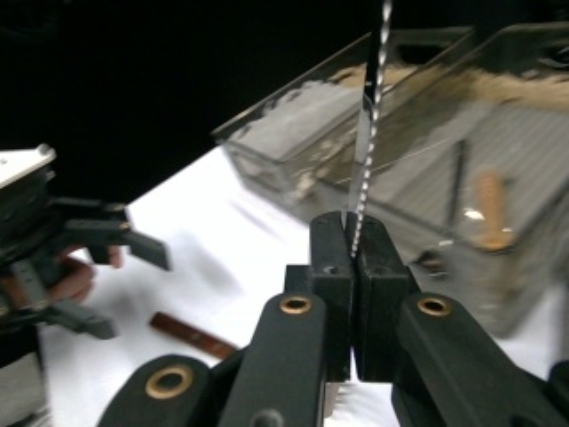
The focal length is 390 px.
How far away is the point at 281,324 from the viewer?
0.210 feet

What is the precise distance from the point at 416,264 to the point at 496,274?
0.059 meters

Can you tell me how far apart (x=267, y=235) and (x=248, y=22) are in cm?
90.9

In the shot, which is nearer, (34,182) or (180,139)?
(34,182)

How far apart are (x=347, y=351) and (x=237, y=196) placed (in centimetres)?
39.4

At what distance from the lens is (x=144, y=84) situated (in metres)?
1.018

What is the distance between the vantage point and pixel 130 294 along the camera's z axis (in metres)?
0.397

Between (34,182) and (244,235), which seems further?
(244,235)

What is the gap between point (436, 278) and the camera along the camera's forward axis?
0.760 feet

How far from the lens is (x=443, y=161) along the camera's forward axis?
360 mm

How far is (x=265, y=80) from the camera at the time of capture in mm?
1179

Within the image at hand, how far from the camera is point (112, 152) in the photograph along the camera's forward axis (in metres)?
1.034

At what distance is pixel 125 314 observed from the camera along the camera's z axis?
0.377m

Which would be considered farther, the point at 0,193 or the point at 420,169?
the point at 420,169

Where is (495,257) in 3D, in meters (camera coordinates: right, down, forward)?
(0.099, 0.020, 0.176)

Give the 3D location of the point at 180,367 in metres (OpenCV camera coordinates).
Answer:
(-0.015, 0.023, 0.057)

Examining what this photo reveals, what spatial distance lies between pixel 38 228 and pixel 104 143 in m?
0.789
